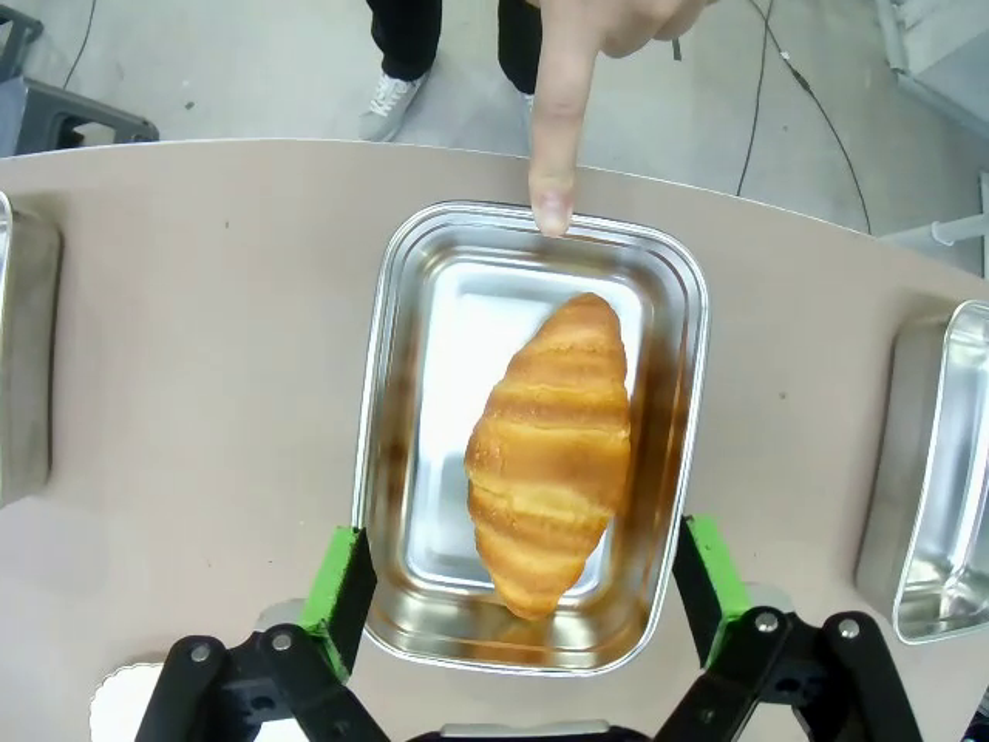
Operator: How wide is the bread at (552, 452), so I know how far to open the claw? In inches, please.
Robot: It's about 2.7 in across.
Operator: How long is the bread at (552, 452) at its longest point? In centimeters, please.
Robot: Best guess, 13.4 cm.
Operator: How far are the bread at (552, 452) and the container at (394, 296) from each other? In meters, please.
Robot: Just about 0.086 m.
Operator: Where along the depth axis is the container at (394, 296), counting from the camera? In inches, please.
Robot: Somewhere near 8.3 in.
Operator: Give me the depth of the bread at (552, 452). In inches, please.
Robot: Close to 8.5 in.
